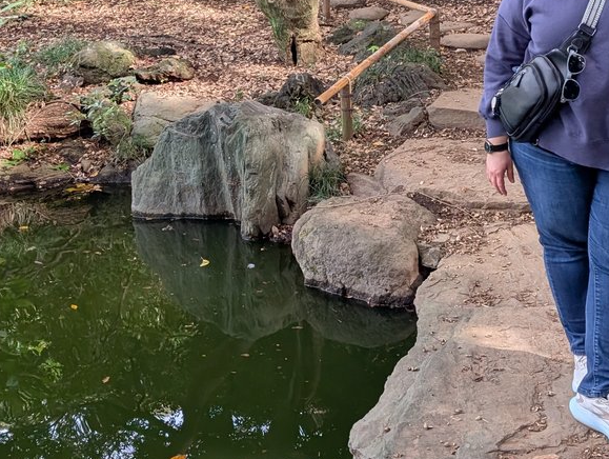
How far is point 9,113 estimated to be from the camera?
248 inches

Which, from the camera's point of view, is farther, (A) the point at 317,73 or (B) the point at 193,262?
(A) the point at 317,73

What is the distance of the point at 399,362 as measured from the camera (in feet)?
11.8

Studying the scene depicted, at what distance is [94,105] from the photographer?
6427 mm

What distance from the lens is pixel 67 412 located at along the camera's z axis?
3.94 meters

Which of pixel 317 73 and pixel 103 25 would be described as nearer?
pixel 317 73

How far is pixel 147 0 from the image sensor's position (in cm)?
898

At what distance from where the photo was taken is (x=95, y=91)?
6662 millimetres

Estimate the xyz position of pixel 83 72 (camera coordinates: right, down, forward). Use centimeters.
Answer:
(-165, -117, 696)

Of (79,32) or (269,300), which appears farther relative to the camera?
(79,32)

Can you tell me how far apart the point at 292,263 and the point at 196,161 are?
0.98m

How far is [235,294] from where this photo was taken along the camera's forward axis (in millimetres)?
4920

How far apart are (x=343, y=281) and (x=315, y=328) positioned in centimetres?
29

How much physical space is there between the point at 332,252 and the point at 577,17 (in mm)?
2482

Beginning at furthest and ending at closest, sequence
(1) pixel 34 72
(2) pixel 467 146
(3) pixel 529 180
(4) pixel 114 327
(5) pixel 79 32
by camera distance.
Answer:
(5) pixel 79 32, (1) pixel 34 72, (2) pixel 467 146, (4) pixel 114 327, (3) pixel 529 180

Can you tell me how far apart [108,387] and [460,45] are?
4165 millimetres

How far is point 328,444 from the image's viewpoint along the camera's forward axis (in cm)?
366

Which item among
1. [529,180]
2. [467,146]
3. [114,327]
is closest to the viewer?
[529,180]

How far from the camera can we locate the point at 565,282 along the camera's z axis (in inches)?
108

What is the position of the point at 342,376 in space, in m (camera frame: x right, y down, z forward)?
(0.15, 0.60, 4.13)

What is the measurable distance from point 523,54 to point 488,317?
1.32 m

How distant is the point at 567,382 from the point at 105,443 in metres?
1.71

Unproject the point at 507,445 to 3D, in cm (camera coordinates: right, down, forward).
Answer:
(58, 61, 286)
